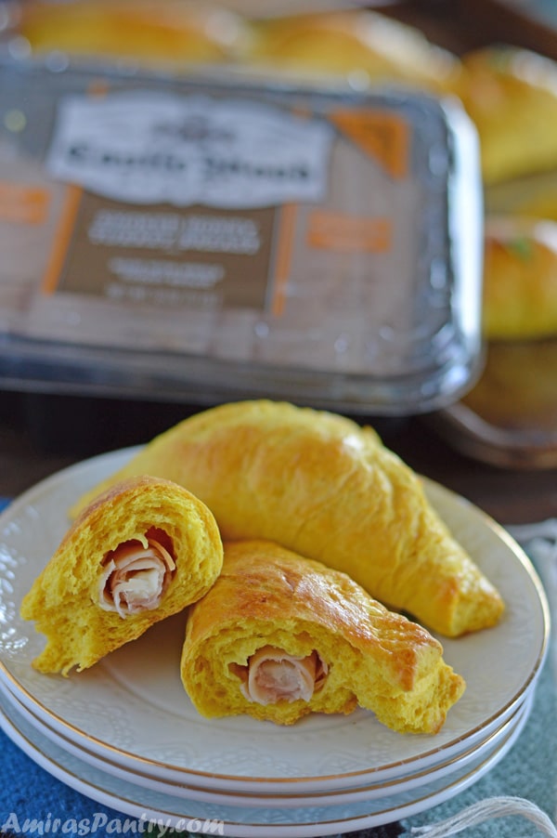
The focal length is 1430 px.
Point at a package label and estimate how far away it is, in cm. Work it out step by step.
Pixel: (188, 151)
Endpoints: (52, 140), (328, 160)
Size in the image = √((328 - 52)² + (160 - 140)²) = 277 px
Real size ≈ 11.5 cm
Distance = focal length · real size / size in the image = 1430 · 11.5 / 277 = 59.4 cm
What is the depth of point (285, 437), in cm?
40.0
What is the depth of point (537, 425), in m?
0.540
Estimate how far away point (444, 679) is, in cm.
35.4
